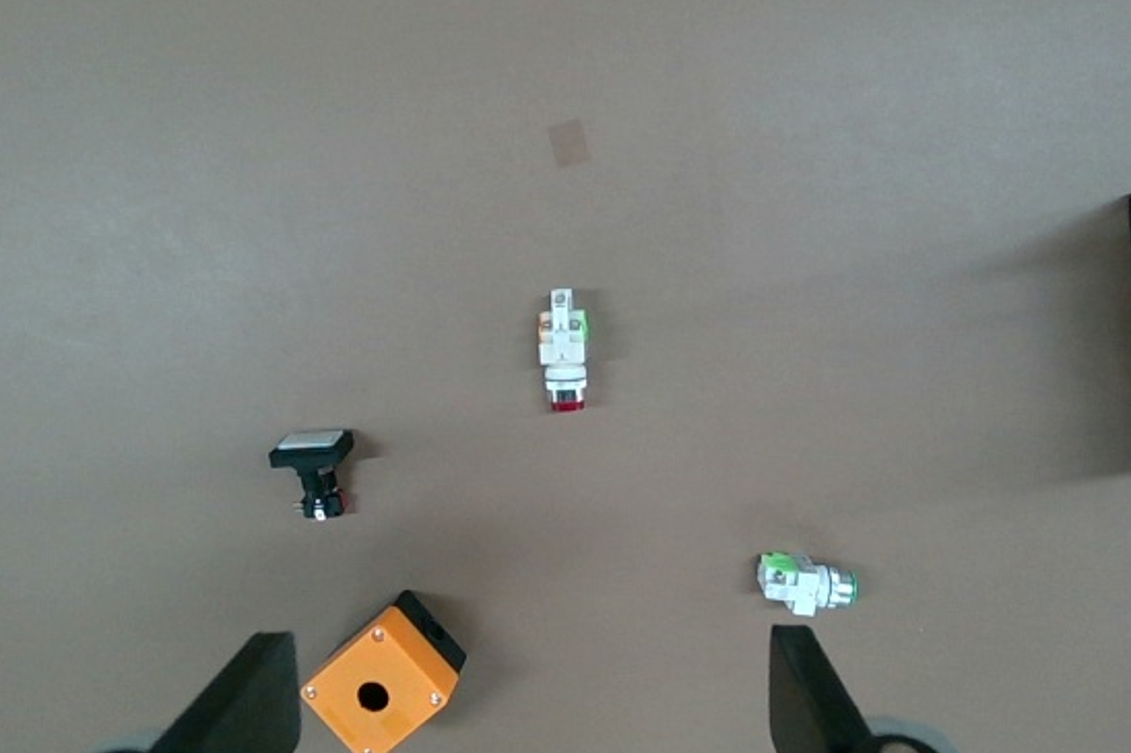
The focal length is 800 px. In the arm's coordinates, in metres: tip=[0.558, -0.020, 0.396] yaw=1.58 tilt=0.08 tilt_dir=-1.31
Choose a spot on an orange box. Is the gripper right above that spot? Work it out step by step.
Orange box: at (386, 681)
Spot straight below the gripper: (616, 372)
Error right in the picture ≈ -0.154 m
Error up in the picture ≈ -0.197 m
Picture right, in the arm's axes = (cos(yaw), sin(yaw)) = (cos(1.58), sin(1.58)) = (-0.009, 1.000)
Picture up, in the arm's axes = (-sin(yaw), cos(yaw)) = (-1.000, -0.009)
Move = error right × picture right + error up × picture up = -0.154 × (-0.009, 1.000) + (-0.197) × (-1.000, -0.009) = (0.198, -0.152) m
New position = tip + move = (0.558, -0.020) + (0.198, -0.152) = (0.756, -0.172) m
Distance to move = √(0.198² + (-0.152)²) = 0.250 m
Lined up (within 0.02 m)? 0.250 ≥ 0.02, so no
